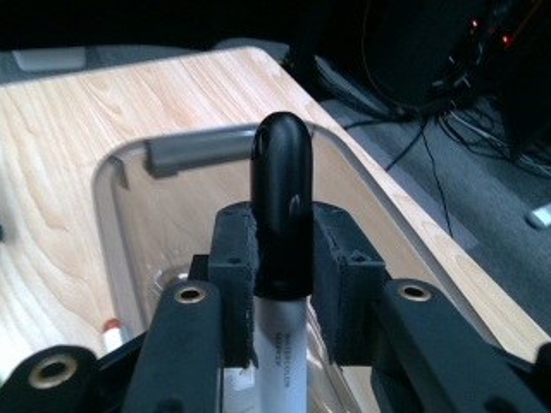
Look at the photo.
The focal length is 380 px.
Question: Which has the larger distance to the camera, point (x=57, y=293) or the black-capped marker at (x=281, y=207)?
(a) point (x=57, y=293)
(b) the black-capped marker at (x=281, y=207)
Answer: a

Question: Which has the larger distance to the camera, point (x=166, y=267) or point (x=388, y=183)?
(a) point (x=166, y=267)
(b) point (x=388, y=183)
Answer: b

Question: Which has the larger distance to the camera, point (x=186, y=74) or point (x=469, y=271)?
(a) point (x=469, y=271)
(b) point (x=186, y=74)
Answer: b

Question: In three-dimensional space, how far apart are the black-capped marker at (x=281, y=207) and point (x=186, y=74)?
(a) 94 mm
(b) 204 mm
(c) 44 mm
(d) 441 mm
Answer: d

